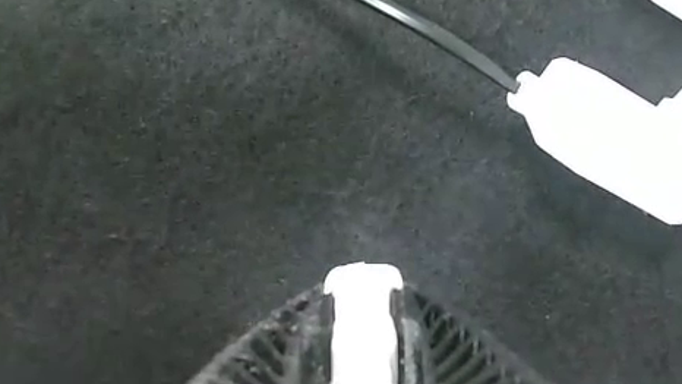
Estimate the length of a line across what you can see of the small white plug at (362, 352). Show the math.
Real size ≈ 1.3 cm
Edge pixels: (330, 352), (398, 352)
Size in the image = 398 - 330 = 68 px
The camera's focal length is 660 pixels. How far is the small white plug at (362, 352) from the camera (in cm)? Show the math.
Depth = focal length × real size / size in the image = 660 × 1.3 / 68 = 12.6 cm
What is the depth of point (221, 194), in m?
0.188
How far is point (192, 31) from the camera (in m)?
0.184
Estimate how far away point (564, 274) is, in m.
0.196
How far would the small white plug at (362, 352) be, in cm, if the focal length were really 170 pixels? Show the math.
Depth = focal length × real size / size in the image = 170 × 1.3 / 68 = 3.2 cm
